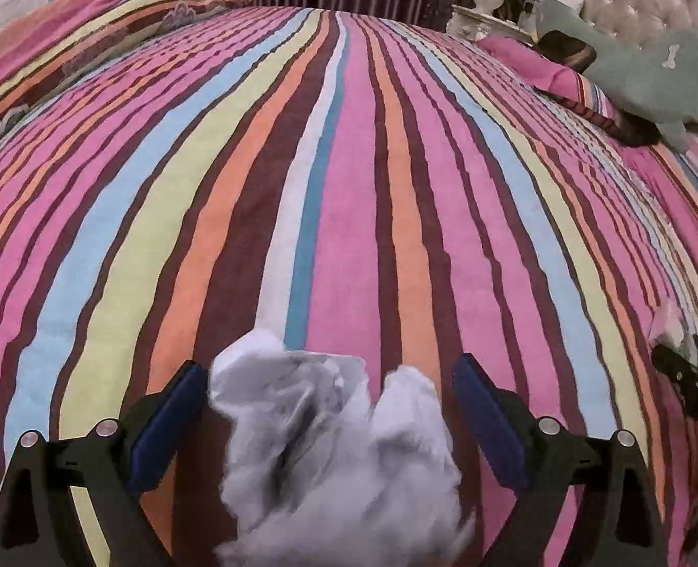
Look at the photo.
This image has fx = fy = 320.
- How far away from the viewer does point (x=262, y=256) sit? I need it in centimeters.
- About 13.7 cm
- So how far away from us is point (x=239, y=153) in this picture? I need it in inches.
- About 7.0 in
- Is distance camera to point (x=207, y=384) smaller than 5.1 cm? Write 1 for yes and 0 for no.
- 0
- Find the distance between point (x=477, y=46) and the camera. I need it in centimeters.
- About 81.8 cm
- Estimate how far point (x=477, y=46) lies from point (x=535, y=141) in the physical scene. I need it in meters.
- About 0.886 m
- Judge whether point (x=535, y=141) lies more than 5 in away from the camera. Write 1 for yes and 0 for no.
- 1
